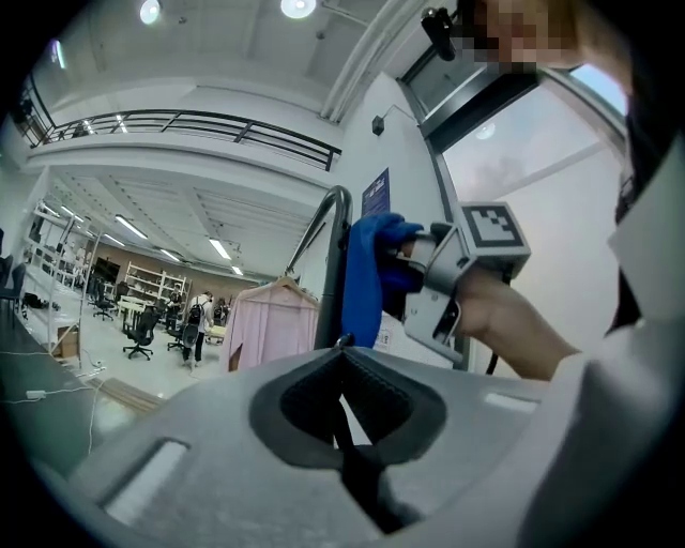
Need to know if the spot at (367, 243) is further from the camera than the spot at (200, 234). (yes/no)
no
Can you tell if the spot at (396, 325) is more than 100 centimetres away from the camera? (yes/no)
no
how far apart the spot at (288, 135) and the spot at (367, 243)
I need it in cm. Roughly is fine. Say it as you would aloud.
two hundred sixty-seven centimetres
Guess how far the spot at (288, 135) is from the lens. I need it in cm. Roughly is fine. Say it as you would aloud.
one hundred eighty-four centimetres
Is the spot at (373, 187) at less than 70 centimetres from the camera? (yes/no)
no
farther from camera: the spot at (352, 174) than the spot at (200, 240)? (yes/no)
no
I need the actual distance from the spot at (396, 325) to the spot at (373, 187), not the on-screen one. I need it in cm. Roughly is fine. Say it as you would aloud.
eighty-five centimetres
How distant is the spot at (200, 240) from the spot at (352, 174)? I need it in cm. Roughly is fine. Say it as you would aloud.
three hundred sixty-four centimetres
